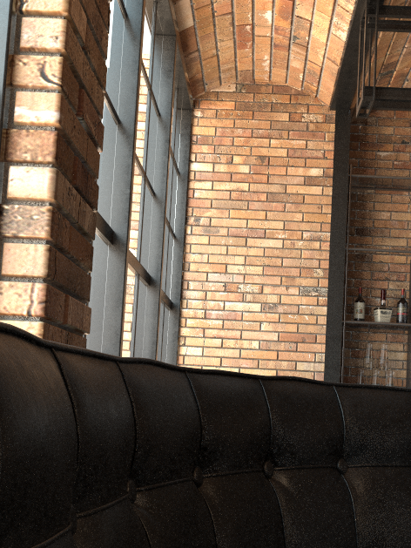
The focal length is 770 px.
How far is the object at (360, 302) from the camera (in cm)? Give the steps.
Edge pixels: (360, 287), (358, 321)
Real span ≈ 26.5 cm
Span in the image = √((360 − 358)² + (321 − 287)²) = 34 px
Distance = focal length × real span / span in the image = 770 × 26.5 / 34 = 600.1 cm
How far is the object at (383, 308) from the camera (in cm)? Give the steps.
Edge pixels: (383, 288), (383, 323)
Real span ≈ 27.1 cm
Span in the image = 323 − 288 = 35 px
Distance = focal length × real span / span in the image = 770 × 27.1 / 35 = 596.2 cm
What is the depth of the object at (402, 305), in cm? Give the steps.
Edge pixels: (402, 288), (402, 323)
Real span ≈ 27.6 cm
Span in the image = 323 − 288 = 35 px
Distance = focal length × real span / span in the image = 770 × 27.6 / 35 = 607.2 cm
